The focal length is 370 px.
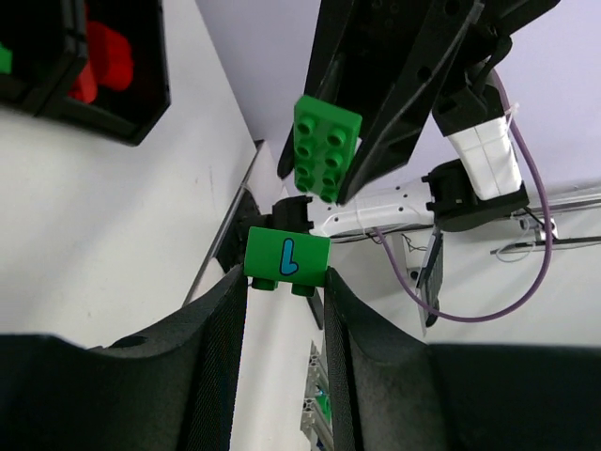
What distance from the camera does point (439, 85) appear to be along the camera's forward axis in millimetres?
204

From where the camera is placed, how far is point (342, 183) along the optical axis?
19.1 cm

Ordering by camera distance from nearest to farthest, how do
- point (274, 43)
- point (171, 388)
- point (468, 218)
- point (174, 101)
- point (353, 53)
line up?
1. point (171, 388)
2. point (353, 53)
3. point (468, 218)
4. point (174, 101)
5. point (274, 43)

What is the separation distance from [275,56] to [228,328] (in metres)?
0.730

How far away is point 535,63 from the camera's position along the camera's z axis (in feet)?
2.239

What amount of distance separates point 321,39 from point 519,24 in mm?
168

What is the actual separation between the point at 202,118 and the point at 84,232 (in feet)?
1.071

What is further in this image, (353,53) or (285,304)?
(285,304)

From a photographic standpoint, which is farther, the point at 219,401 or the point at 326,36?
the point at 326,36

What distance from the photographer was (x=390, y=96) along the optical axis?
0.190 meters

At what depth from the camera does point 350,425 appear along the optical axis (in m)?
0.071

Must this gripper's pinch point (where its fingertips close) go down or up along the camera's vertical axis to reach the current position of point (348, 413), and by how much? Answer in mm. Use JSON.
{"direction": "down", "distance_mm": 18}

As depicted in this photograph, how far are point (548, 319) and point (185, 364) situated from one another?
4.887 ft

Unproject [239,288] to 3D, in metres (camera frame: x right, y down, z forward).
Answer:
(-0.020, 0.021, 0.126)

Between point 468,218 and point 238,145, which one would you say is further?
point 238,145

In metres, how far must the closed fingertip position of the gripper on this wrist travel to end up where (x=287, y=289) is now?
0.774

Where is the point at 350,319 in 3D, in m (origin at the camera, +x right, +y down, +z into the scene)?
(0.013, 0.023, 0.090)

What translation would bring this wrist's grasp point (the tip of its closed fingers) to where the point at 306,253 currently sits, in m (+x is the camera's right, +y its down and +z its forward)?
(0.009, -0.008, -0.015)

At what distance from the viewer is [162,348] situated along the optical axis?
0.225 ft

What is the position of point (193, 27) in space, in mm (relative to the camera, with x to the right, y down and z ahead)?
(-186, -353, 643)

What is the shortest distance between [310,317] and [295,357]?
0.177 m

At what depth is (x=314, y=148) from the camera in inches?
7.04

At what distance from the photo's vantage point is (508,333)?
131.3cm

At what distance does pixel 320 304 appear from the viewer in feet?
3.735

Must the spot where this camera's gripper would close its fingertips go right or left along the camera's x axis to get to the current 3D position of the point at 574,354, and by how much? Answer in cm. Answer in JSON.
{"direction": "right", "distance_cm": 3.2}

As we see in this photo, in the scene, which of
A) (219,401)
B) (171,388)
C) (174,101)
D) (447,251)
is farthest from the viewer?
(447,251)

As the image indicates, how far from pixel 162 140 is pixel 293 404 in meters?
0.643
